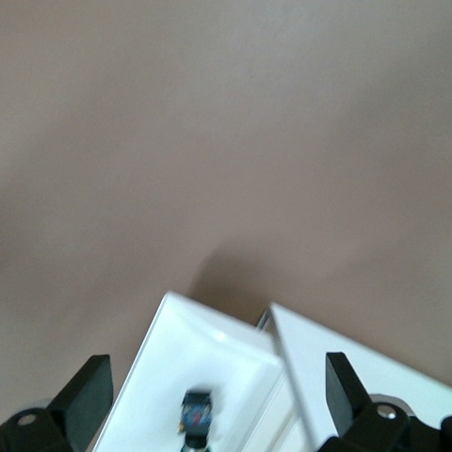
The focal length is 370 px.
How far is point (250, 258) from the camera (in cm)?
50.6
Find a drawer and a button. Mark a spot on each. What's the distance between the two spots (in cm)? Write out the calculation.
Drawer: pixel (222, 344), depth ≈ 44.1 cm
Button: pixel (195, 412), depth ≈ 42.8 cm
Difference across the image ≈ 8.4 cm
Depth difference = 44.1 - 42.8 = 1.3 cm
Straight-line distance = sqrt(difference across the image^2 + depth difference^2) = sqrt(8.4^2 + 1.3^2) = 8.5 cm
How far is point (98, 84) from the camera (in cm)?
45.0
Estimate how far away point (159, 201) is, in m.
0.483
